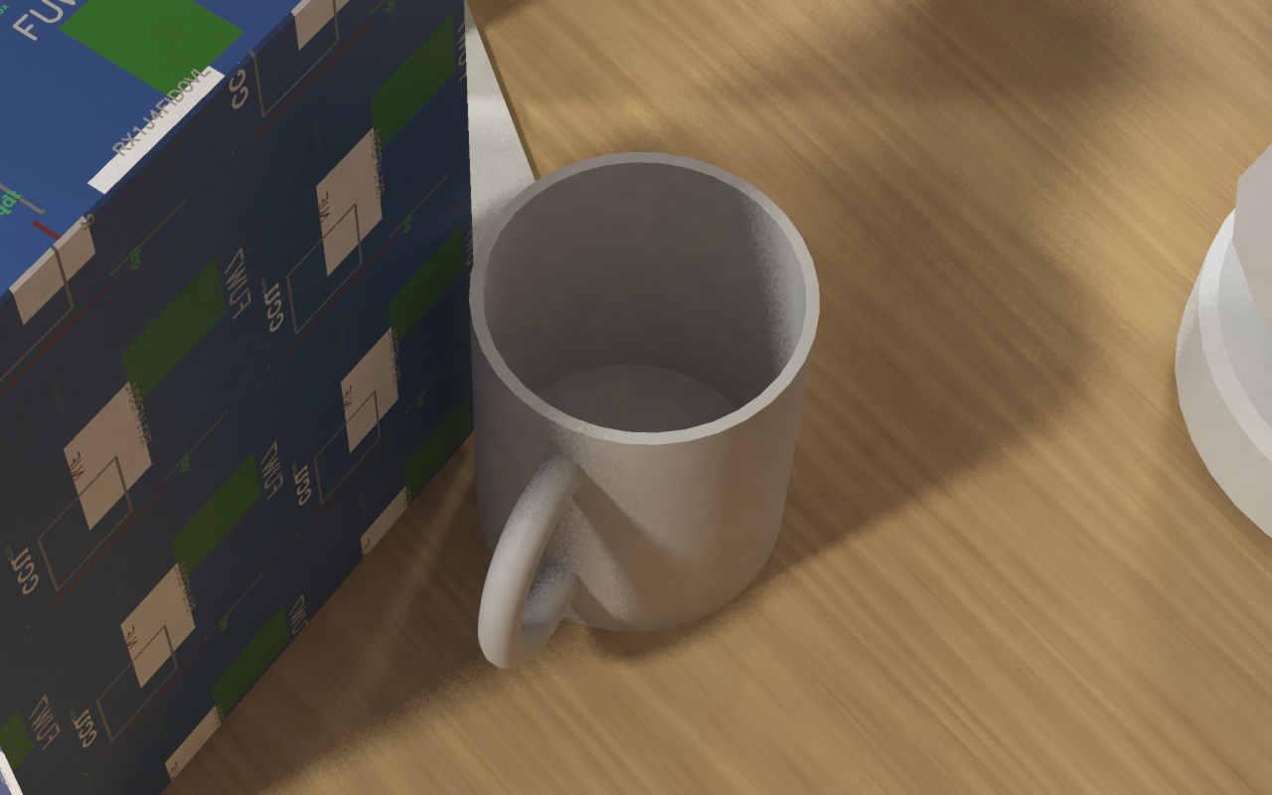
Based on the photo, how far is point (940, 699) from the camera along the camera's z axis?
609 millimetres

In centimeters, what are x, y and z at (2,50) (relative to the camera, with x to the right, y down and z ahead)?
(-11.1, -6.1, 43.4)

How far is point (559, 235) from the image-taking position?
23.27 inches

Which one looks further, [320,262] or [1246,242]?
[1246,242]

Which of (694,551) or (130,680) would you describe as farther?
(694,551)

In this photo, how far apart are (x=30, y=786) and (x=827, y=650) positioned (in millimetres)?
200

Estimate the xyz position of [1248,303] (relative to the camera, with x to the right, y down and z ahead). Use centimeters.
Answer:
(15.6, -2.4, 63.1)

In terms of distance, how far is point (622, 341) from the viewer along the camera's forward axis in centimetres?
64.2

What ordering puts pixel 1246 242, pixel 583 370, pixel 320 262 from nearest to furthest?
pixel 320 262
pixel 1246 242
pixel 583 370

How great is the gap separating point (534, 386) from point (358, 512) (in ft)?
0.22

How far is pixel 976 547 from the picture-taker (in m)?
0.63

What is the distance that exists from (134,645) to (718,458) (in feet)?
0.43

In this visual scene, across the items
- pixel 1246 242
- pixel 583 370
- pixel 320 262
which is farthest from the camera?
pixel 583 370

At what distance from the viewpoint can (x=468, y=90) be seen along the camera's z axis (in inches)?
27.50

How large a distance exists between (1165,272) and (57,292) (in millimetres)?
354

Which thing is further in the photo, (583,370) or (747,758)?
(583,370)

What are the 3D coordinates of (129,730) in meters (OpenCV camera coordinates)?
(-0.112, 0.074, 0.550)

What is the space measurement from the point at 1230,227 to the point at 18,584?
1.096 feet

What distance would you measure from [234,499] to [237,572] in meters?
0.03

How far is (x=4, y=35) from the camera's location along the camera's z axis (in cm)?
43.6

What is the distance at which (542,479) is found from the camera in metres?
0.54

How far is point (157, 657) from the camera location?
1.776 feet

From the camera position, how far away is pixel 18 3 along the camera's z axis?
0.44 m
